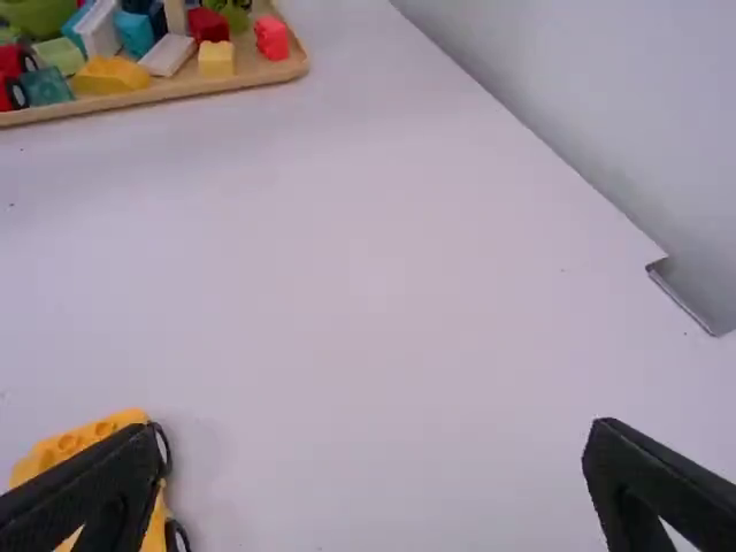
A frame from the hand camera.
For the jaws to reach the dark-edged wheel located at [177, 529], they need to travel 84 millimeters left, 108 millimeters down and 56 millimeters forward.
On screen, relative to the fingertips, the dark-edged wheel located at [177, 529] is lower.
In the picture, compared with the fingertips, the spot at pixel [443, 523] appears lower.
